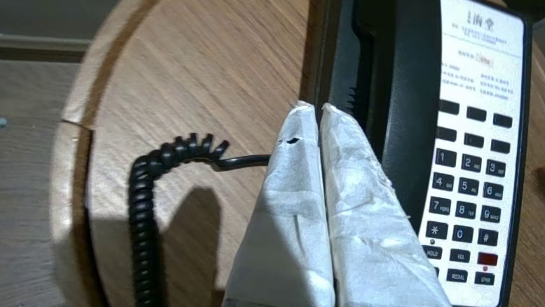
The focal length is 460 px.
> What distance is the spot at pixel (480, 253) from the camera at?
Roughly 29.0 cm.
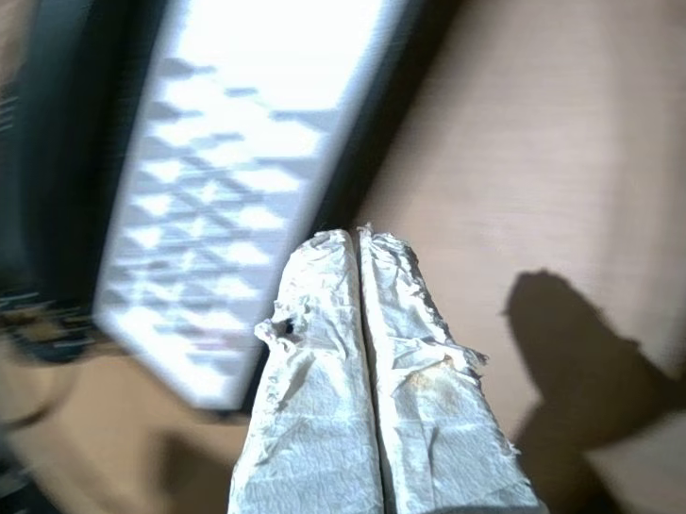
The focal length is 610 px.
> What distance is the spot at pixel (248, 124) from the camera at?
Roughly 22.1 cm.
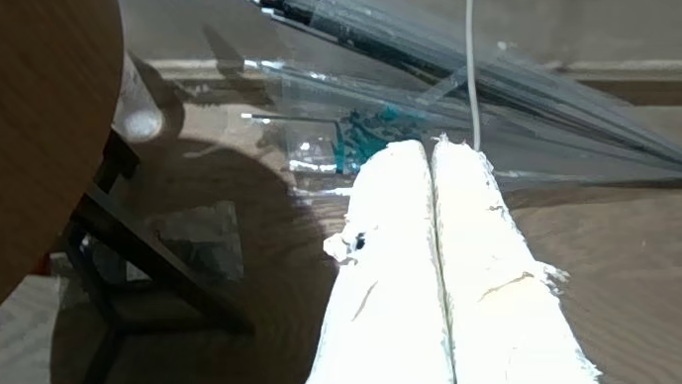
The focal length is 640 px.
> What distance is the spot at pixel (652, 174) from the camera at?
Roughly 72.5 cm.
